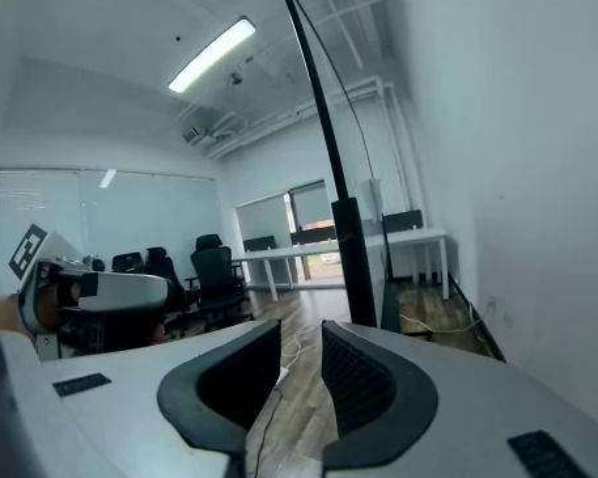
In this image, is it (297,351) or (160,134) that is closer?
(297,351)

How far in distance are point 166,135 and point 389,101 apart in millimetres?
3619

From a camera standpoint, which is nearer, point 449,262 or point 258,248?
point 449,262

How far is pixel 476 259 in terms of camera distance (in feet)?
4.15

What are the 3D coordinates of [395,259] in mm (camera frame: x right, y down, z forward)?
(1336, 307, 2570)

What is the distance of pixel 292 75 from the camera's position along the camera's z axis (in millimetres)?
2509

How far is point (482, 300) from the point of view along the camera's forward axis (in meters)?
1.18

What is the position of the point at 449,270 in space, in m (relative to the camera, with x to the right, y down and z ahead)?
(1.952, 0.446, 2.199)

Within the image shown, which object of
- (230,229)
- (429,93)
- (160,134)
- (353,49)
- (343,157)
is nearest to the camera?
(343,157)

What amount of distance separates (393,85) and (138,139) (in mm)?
3867

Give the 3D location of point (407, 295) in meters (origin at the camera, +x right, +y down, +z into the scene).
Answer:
(1.293, 0.695, 2.166)

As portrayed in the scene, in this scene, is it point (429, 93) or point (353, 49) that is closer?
point (429, 93)

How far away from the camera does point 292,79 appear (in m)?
2.59

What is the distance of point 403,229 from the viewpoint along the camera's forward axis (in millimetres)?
2424

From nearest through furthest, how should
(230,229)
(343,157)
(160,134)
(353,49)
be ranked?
(343,157) < (353,49) < (160,134) < (230,229)

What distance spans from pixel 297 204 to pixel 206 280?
1825 millimetres

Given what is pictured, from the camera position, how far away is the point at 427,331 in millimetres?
1342

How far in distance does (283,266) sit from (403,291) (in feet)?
6.63

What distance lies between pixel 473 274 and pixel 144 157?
4304 mm

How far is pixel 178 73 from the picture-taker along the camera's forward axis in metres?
1.45

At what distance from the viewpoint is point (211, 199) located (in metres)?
3.51

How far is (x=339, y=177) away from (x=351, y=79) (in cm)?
306.9

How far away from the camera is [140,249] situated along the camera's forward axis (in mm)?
2344
